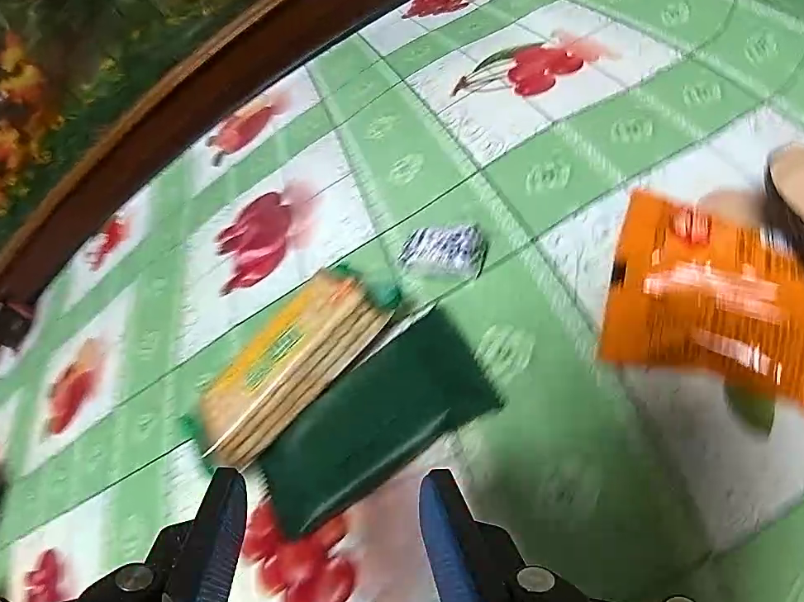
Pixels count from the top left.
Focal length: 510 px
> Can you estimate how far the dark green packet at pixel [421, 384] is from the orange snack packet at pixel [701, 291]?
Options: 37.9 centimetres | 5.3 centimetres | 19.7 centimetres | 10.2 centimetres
10.2 centimetres
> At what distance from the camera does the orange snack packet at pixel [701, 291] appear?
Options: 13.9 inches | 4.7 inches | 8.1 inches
4.7 inches
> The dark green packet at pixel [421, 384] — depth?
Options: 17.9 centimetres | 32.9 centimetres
17.9 centimetres
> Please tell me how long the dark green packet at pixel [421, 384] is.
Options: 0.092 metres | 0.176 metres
0.092 metres
